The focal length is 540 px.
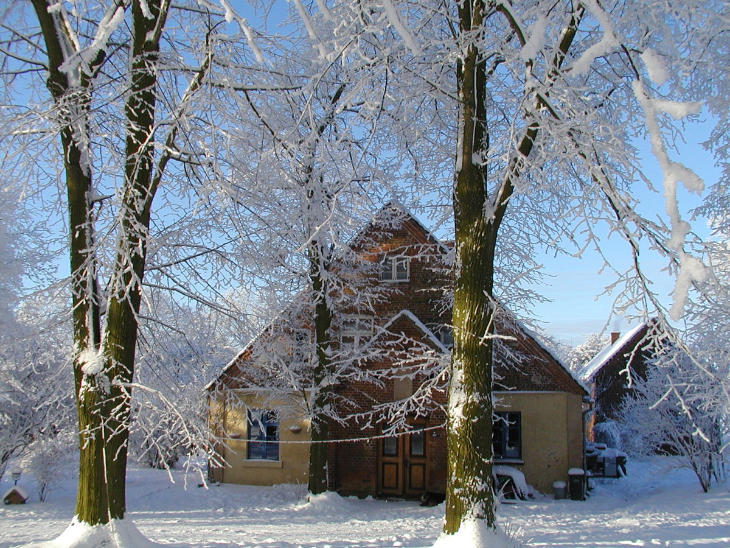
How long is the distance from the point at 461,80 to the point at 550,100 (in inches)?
81.4

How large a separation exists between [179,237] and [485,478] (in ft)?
17.3

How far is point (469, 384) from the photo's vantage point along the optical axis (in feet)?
21.6

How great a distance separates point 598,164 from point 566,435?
12.4 metres

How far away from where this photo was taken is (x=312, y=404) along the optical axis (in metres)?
14.5

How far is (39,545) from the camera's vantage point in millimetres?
6340

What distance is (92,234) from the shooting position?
695 centimetres

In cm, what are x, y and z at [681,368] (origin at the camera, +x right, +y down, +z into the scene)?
(1084, 322, 1859)

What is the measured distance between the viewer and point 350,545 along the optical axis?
8414 millimetres

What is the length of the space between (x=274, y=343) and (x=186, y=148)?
28.6 feet

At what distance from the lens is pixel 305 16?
3480mm

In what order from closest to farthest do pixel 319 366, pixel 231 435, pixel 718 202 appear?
pixel 718 202
pixel 319 366
pixel 231 435

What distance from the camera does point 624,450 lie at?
1065 inches

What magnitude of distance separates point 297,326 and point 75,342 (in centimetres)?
864

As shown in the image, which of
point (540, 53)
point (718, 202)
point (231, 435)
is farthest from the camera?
point (231, 435)

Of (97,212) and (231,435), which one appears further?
(231,435)

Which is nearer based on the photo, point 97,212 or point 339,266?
point 97,212

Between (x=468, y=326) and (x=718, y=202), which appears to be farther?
(x=718, y=202)

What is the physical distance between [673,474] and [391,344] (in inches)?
607

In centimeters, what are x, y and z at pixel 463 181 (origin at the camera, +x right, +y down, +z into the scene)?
(130, -122, 717)

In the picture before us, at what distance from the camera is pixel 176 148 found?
23.1 ft

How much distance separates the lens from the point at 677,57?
4.46m

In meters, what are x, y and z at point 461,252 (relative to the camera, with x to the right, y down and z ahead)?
(1.25, -0.28, 7.06)
